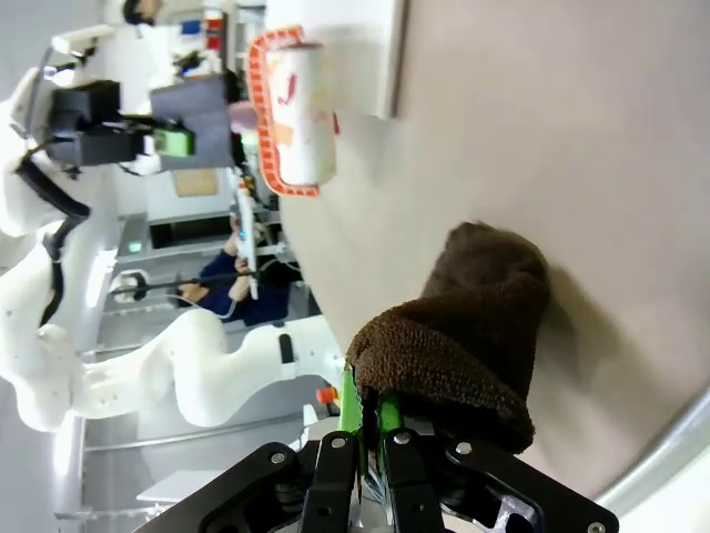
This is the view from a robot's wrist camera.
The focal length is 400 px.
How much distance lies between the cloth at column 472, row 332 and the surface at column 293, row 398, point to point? Roughly 371.9 centimetres.
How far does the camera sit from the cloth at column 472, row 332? Roughly 13.8 centimetres.
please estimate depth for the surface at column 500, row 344 Roughly 14.2 centimetres.
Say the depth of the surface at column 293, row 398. Roughly 362.9 centimetres.
